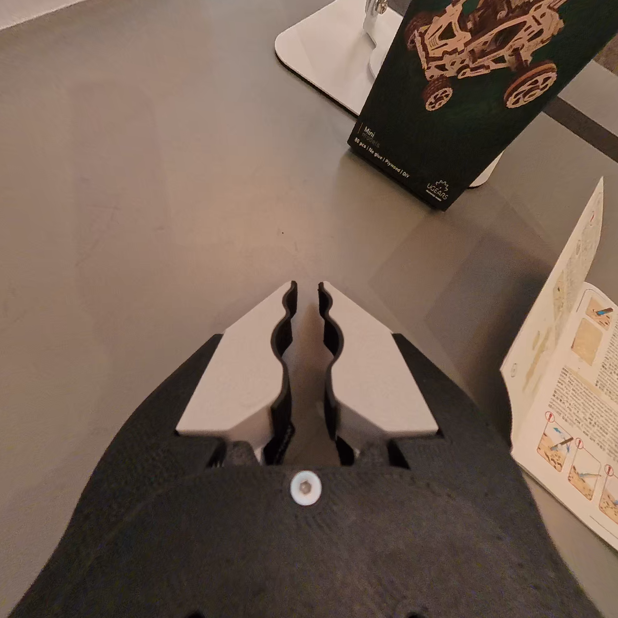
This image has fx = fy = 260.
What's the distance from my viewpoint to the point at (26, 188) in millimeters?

152 millimetres

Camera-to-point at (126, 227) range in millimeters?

157 millimetres

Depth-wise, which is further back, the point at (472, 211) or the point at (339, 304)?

the point at (472, 211)

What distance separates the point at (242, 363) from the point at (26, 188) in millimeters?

183 millimetres

